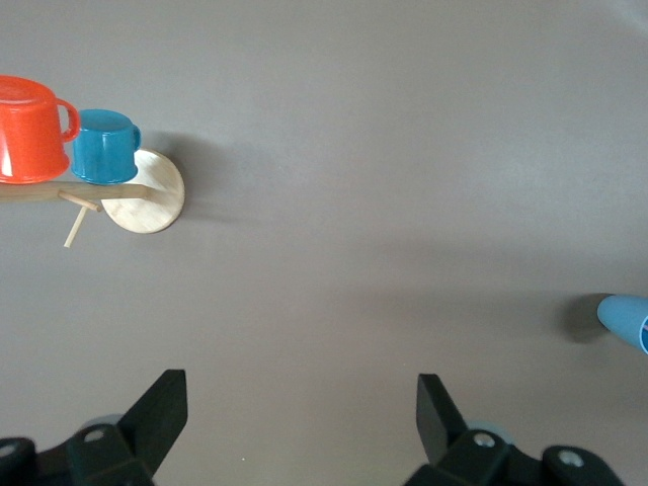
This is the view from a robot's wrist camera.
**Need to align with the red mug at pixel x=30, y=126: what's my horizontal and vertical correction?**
Move the gripper 23.9 centimeters to the left and 14.9 centimeters up.

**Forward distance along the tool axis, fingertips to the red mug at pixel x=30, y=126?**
17.5 centimeters more.

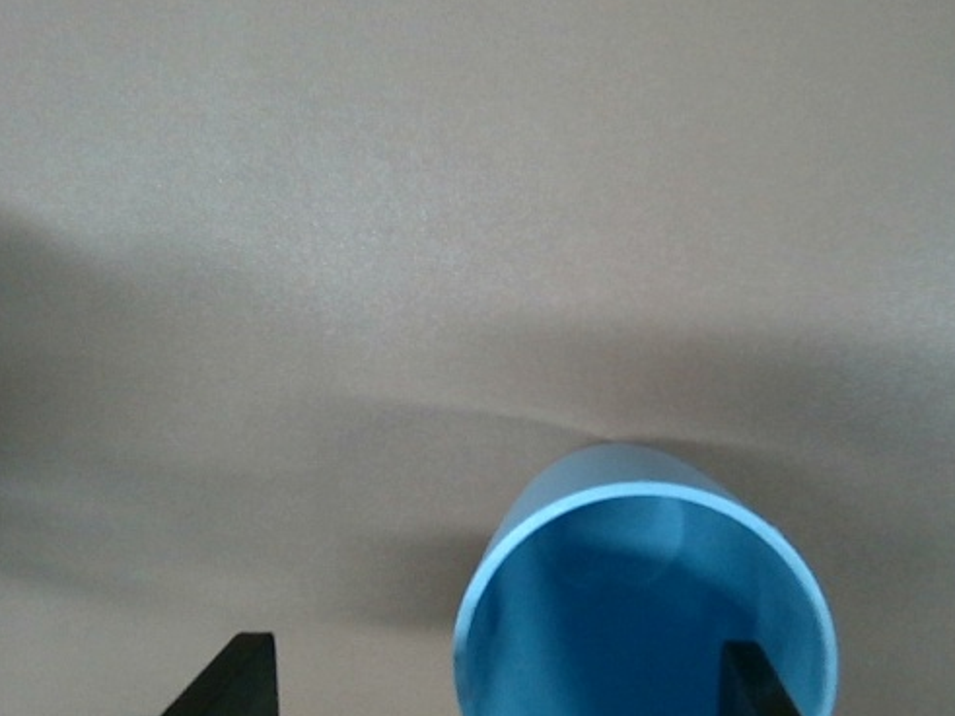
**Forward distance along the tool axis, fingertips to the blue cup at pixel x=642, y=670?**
4.8 centimeters more.

